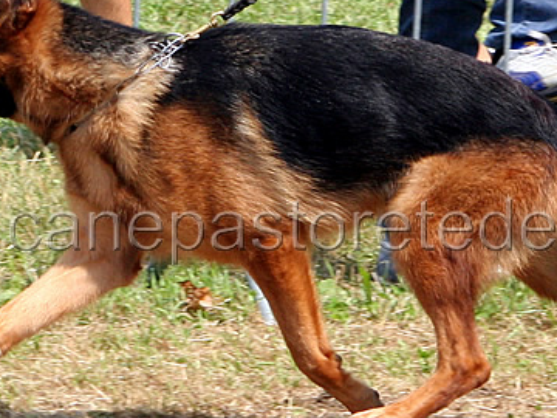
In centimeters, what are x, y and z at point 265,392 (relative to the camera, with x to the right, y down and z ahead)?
(-4, 57, 889)

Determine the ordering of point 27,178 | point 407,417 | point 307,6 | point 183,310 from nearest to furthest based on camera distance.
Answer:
point 407,417 < point 183,310 < point 27,178 < point 307,6

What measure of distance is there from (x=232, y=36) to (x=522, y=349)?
189 cm

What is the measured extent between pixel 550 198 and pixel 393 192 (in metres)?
0.44

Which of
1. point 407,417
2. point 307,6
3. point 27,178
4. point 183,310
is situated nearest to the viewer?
point 407,417

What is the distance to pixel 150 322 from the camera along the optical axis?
9814 millimetres

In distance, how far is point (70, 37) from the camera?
8345mm

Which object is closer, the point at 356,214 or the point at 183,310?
the point at 356,214

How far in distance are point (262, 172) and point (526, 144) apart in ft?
2.43

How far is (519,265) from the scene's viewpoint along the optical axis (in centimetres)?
810

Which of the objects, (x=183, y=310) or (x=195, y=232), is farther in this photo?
(x=183, y=310)

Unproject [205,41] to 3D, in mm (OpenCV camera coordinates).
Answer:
(-215, -492, 8433)

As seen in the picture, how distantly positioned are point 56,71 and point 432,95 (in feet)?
3.59

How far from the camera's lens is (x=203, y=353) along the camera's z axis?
9.40 metres

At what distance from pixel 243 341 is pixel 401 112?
72.9 inches

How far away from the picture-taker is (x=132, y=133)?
8.01m

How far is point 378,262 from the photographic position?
35.1ft

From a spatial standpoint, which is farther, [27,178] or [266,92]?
[27,178]

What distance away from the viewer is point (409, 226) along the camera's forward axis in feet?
25.9

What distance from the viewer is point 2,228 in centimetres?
1120

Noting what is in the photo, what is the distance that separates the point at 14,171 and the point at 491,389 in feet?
11.9

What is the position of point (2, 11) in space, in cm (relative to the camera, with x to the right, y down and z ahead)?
(-78, -56, 818)

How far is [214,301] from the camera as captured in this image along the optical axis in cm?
1021
